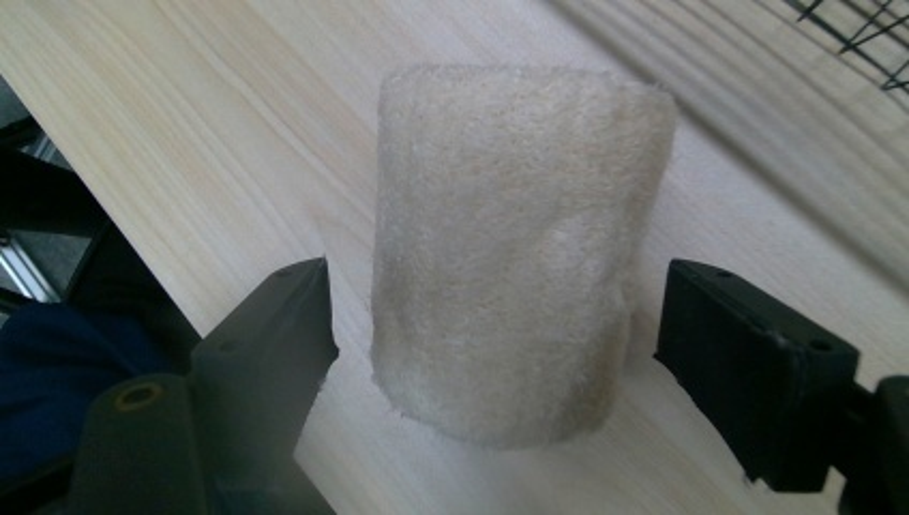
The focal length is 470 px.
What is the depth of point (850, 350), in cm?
6.4
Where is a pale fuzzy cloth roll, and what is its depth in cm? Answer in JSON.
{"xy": [526, 149], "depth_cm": 8.3}
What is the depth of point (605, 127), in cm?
8.2
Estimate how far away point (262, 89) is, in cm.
17.4
